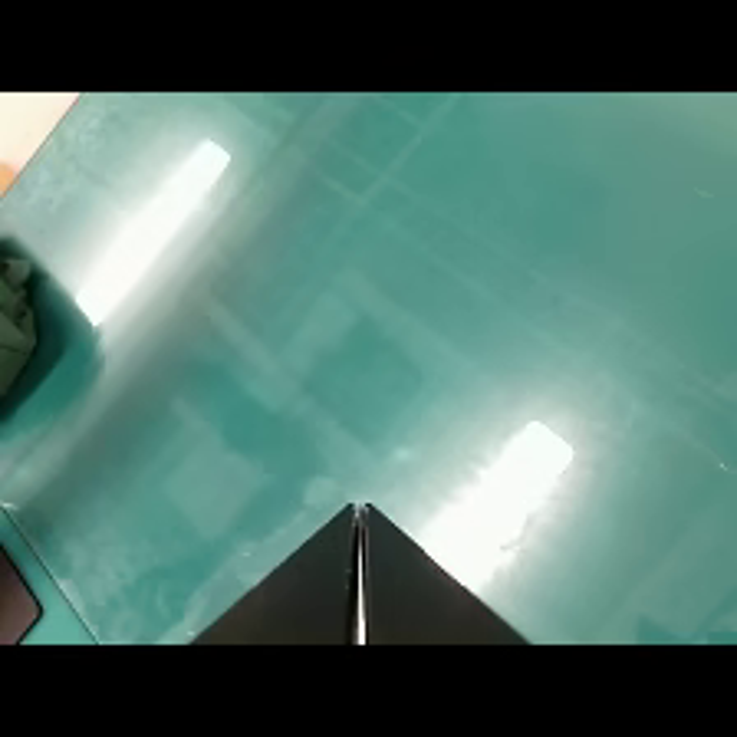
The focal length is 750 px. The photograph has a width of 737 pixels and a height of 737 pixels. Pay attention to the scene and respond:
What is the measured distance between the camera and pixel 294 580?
125mm

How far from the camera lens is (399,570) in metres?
0.129

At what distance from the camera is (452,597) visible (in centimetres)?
11.8

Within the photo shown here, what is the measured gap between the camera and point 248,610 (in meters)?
0.115

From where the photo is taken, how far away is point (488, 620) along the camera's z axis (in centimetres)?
11.1

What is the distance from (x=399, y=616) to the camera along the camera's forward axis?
4.43 inches
